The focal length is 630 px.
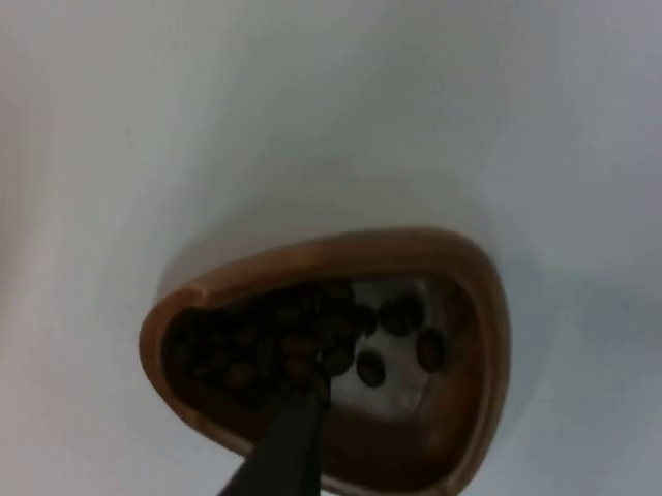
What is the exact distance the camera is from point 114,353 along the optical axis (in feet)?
0.597

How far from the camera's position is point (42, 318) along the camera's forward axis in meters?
0.180

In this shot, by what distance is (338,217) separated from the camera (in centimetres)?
17.6

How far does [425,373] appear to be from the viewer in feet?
0.595

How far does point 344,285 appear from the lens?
0.565 feet

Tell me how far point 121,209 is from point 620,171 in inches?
5.40

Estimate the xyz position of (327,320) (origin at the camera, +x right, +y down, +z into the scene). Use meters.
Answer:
(-0.001, 0.015, 0.174)

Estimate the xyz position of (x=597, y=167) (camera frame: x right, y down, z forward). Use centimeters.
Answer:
(7.3, -2.7, 17.3)

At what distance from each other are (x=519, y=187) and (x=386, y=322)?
53mm

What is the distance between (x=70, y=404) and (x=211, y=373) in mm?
47

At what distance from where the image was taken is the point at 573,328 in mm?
181

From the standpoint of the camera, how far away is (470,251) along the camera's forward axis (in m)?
0.160

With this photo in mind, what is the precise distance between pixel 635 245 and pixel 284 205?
9.8cm

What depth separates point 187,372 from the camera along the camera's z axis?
168mm

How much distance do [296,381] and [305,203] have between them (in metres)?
0.050

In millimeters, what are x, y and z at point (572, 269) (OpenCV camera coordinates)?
(68, 1, 178)

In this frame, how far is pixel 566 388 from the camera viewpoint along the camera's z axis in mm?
184
